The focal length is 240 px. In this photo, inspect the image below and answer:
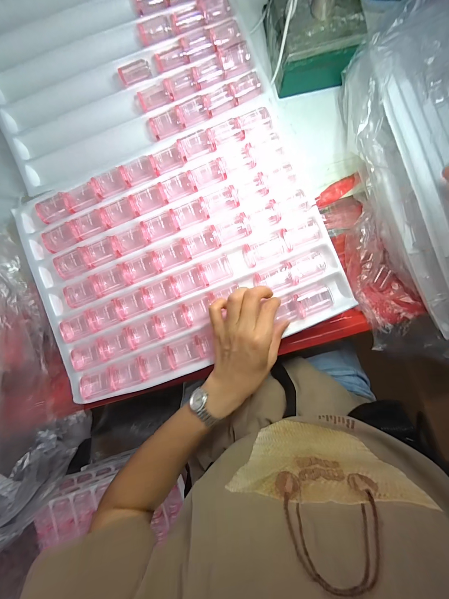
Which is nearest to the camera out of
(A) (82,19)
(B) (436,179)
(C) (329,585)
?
(C) (329,585)

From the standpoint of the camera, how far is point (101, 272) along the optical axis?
0.327 meters

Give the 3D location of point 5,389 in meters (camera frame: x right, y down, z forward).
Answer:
(-0.316, 0.130, 0.352)

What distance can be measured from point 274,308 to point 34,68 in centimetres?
53.1

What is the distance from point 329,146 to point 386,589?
0.490 meters

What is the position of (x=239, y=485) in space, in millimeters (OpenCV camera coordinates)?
(14, 173, 227)

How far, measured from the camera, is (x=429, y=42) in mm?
295

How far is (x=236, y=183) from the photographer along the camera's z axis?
0.326m

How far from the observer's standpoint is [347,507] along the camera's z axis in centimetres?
19.5

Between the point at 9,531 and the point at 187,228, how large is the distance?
1.901 ft

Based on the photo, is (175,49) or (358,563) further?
(175,49)

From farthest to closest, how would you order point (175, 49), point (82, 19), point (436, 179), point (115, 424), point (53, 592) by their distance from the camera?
1. point (115, 424)
2. point (82, 19)
3. point (175, 49)
4. point (436, 179)
5. point (53, 592)

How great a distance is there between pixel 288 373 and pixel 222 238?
233 millimetres

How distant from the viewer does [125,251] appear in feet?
1.095

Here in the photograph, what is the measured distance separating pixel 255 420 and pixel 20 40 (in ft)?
2.211

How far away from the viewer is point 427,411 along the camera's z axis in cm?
71.0

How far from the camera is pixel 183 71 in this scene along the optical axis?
358 millimetres

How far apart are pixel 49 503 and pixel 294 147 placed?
0.797m

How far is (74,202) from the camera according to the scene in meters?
0.343

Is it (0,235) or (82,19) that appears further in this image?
(82,19)

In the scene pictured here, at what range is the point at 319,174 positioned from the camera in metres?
0.385

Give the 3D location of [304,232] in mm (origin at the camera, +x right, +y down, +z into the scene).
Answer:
(106, -89, 322)
